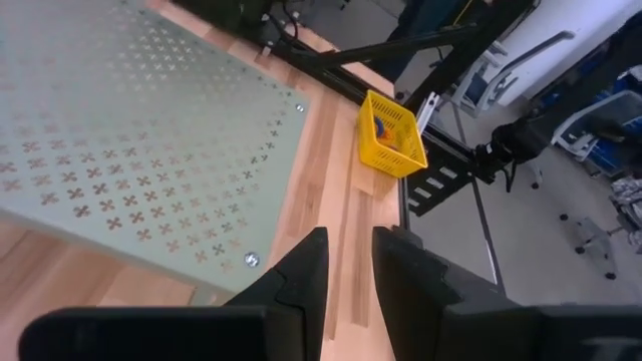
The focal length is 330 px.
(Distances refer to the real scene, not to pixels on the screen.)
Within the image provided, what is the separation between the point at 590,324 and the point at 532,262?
3.007 meters

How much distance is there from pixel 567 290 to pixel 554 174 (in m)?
1.813

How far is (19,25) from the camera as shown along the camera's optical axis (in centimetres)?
21.3

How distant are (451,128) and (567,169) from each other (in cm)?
226.9

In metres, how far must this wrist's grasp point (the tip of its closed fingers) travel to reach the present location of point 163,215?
0.131

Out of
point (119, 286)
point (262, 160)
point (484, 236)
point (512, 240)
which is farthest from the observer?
point (512, 240)

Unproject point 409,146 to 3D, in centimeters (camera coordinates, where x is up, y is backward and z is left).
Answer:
(7.0, -61.3, -16.4)

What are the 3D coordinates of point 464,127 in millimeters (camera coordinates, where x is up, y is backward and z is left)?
(564, -3260, -1429)

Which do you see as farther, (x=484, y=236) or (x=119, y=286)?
(x=484, y=236)

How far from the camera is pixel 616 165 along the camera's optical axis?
13.614 ft

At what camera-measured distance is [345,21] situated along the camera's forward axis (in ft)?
10.619

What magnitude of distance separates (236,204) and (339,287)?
22.1 centimetres

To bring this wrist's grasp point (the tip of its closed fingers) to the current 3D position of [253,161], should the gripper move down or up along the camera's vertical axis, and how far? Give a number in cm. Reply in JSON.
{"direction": "up", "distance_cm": 3.6}

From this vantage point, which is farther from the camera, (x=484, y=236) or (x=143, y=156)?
(x=484, y=236)

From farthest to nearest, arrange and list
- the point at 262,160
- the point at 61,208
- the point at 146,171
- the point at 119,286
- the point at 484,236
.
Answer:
the point at 484,236 > the point at 119,286 > the point at 262,160 > the point at 146,171 > the point at 61,208

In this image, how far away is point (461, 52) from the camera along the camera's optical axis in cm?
57.8

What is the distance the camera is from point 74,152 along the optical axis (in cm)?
18.3

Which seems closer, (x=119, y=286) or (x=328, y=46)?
(x=119, y=286)

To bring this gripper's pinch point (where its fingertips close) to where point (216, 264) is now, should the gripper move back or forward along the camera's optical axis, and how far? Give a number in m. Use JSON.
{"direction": "forward", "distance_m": 0.079}

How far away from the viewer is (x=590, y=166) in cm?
444.7

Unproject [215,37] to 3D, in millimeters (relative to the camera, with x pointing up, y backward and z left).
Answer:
(253, -558, 186)

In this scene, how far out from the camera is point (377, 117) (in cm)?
63.5

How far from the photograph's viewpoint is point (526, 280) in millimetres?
2299

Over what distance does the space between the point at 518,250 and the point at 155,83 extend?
9.340ft

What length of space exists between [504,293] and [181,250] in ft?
7.605

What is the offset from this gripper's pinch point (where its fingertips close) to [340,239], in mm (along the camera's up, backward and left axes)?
(-56, -329, -14)

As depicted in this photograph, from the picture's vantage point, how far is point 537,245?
2.713 metres
